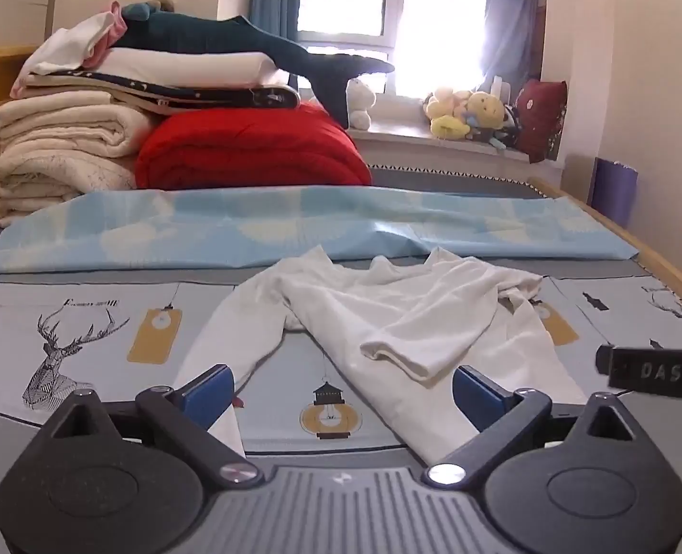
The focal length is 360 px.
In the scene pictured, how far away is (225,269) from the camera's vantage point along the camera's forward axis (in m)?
0.61

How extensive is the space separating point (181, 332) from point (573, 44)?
1753 millimetres

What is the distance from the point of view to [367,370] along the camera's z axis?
39.4 centimetres

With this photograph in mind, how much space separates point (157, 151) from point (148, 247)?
0.792 feet

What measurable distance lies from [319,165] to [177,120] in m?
0.37

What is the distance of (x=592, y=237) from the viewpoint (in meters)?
0.81

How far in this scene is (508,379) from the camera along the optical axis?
15.71 inches

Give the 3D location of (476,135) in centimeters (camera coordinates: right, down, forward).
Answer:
(57.0, -60.0, 134.3)

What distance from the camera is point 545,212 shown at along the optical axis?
3.016 feet

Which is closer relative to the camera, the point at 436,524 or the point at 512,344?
the point at 436,524

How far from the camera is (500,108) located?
1275mm

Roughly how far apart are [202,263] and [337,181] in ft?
1.19

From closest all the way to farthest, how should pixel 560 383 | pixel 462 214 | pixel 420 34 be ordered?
pixel 560 383 → pixel 462 214 → pixel 420 34

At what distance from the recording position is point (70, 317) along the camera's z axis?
0.45 metres

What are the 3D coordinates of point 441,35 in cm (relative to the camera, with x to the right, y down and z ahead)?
(60.1, -146.1, 171.9)

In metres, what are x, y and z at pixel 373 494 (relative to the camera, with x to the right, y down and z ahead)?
(0.006, 0.038, 0.054)

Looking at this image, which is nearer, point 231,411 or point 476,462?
point 476,462

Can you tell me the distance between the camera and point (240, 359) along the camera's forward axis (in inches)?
16.22

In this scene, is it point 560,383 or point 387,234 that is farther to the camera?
point 387,234

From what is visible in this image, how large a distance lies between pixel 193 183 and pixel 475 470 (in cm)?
82.6

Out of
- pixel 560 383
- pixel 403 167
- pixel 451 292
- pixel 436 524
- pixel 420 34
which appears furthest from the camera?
pixel 420 34

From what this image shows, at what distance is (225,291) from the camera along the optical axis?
54.8 cm

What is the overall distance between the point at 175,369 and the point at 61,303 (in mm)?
300
